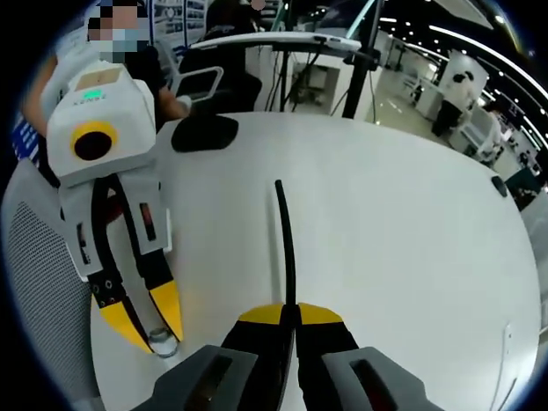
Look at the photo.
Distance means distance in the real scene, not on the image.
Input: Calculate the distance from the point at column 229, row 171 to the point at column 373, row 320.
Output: Roughly 8.3 inches
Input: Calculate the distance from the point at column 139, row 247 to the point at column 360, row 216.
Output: Roughly 7.7 inches
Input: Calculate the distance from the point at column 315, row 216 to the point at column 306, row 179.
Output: Roughly 1.9 inches
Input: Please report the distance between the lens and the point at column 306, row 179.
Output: Roughly 8.0 inches
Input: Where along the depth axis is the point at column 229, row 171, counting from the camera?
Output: Roughly 8.2 inches
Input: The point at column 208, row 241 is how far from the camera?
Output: Roughly 6.2 inches
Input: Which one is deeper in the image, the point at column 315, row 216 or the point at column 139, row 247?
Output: The point at column 315, row 216
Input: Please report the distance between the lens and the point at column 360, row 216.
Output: Roughly 7.0 inches
